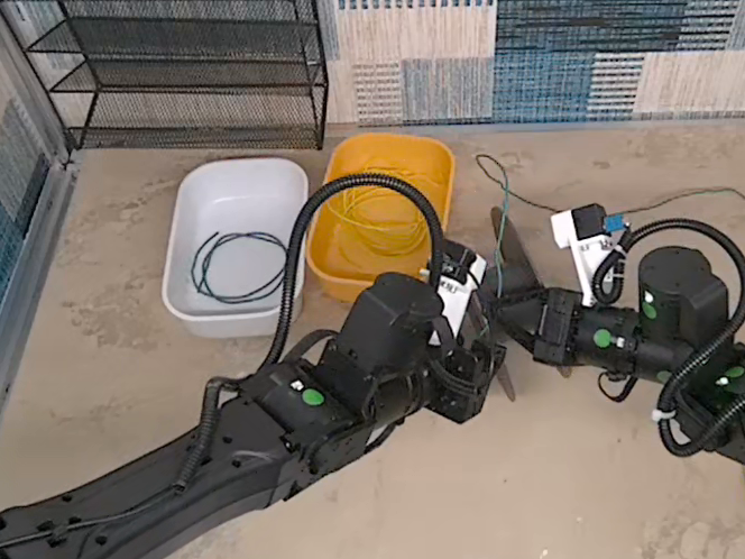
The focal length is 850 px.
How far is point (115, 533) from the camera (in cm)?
46.6
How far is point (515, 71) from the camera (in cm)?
121.1
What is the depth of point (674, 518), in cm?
87.6
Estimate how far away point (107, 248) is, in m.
1.117
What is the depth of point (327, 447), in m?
0.580
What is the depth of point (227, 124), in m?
1.253
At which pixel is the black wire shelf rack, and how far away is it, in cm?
(154, 19), 112.3 cm
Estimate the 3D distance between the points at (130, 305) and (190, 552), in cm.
32.3
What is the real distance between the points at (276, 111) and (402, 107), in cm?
18.5
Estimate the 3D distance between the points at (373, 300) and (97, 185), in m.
0.726
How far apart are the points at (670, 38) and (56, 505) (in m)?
0.982
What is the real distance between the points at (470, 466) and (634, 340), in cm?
28.3
